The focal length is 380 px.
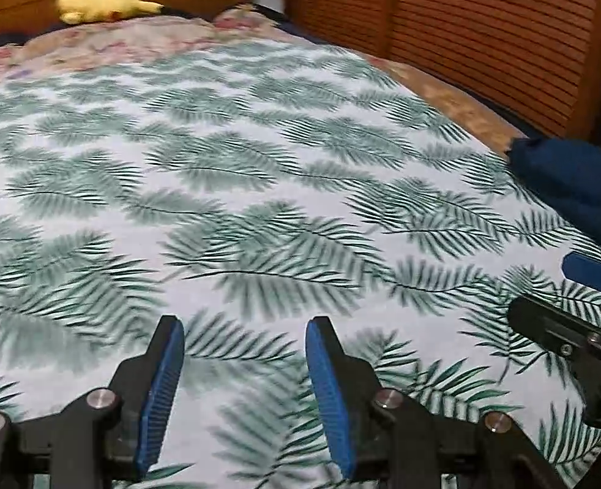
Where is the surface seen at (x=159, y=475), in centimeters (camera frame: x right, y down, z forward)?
(-7.5, 13.4, 17.5)

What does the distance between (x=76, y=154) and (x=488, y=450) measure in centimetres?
57.3

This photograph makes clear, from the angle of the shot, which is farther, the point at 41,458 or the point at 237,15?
the point at 237,15

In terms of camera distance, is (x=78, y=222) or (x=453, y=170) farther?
(x=453, y=170)

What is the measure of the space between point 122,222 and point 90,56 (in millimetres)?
1034

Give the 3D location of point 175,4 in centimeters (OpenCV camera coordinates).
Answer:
(-56.0, -115.1, 147.0)

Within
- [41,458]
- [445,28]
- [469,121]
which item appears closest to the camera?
[41,458]

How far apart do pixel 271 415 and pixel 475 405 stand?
0.144m

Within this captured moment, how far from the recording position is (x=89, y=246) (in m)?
0.330

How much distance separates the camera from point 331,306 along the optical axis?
30.7 cm

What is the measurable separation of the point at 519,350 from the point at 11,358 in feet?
1.326

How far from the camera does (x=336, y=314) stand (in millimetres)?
299

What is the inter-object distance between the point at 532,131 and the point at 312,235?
57.8 cm

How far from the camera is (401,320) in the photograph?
0.973 ft

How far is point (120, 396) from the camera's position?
0.080 m

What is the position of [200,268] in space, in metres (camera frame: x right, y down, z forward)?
(-0.088, 0.022, 0.326)

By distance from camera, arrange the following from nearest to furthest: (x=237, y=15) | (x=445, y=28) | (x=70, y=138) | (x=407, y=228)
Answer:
(x=407, y=228)
(x=70, y=138)
(x=445, y=28)
(x=237, y=15)

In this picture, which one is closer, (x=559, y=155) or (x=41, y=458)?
(x=41, y=458)

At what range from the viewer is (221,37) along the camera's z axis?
1203 mm

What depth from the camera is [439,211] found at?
0.444m

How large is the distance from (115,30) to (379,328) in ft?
4.870

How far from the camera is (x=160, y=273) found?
1.035 ft

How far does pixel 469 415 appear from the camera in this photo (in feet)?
0.734
